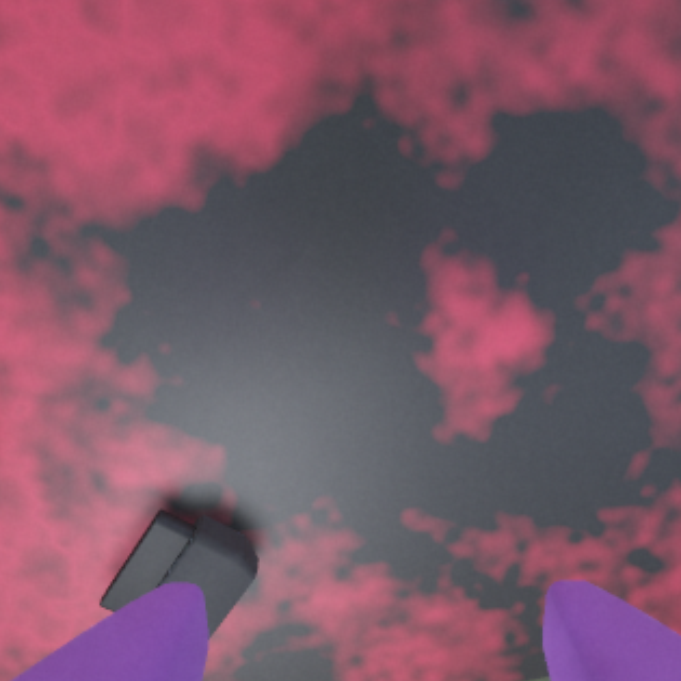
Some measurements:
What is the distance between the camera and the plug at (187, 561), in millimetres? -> 174 mm
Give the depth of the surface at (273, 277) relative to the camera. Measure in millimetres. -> 158 mm
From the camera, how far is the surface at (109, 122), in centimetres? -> 15 cm
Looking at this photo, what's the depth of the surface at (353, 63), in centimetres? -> 14 cm
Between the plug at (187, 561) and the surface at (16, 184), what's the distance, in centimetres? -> 9 cm
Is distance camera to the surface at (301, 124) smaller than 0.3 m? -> Yes
